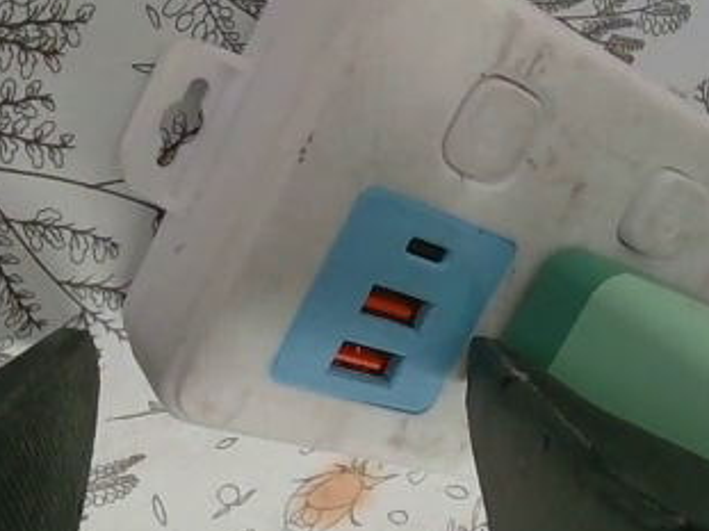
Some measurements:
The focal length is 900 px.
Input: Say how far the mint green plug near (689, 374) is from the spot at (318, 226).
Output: 53 mm.
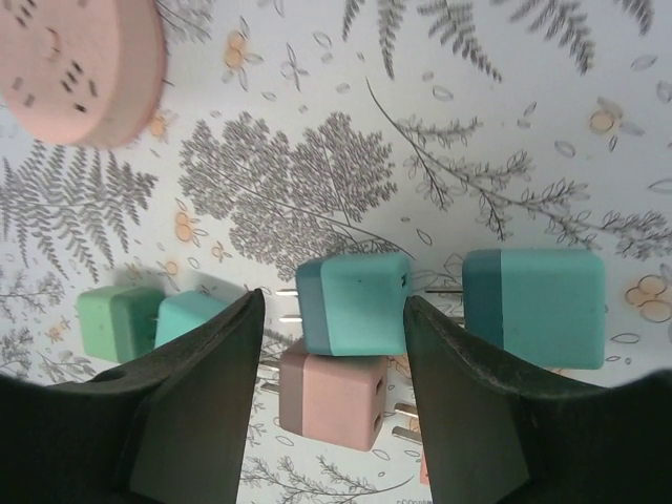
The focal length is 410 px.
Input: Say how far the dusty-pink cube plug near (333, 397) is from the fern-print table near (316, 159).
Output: 108 mm.
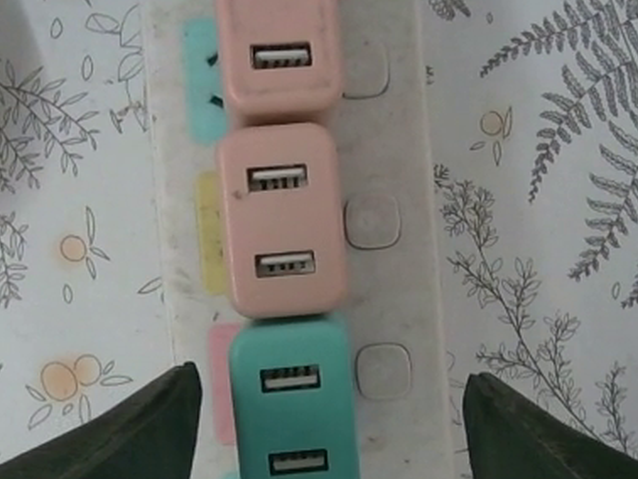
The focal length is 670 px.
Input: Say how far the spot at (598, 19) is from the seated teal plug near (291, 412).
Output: 165 mm.
